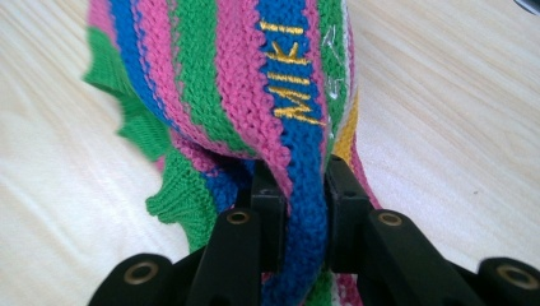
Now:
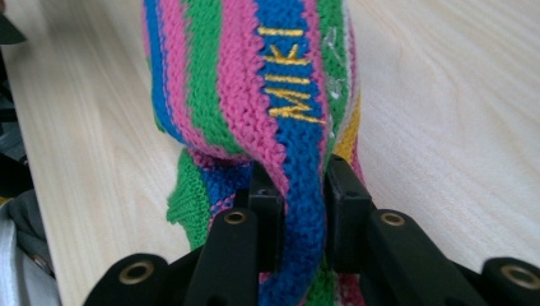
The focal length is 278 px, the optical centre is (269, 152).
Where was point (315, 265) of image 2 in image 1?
on the gripper
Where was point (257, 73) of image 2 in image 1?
moved
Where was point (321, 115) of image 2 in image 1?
moved
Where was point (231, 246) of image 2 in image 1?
on the gripper
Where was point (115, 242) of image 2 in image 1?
out of view
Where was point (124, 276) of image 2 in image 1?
on the gripper
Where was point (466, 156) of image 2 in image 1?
out of view
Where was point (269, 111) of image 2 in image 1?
moved
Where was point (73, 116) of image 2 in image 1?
out of view
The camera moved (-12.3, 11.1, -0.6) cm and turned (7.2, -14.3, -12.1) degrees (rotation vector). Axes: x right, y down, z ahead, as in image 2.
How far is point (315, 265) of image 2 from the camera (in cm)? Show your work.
Same point in image 1: it moves with the camera, so can't triangulate
Estimated depth ≈ 7.5 cm
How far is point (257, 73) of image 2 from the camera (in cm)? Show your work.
Same point in image 1: it moved, so can't triangulate
Estimated depth ≈ 7.8 cm
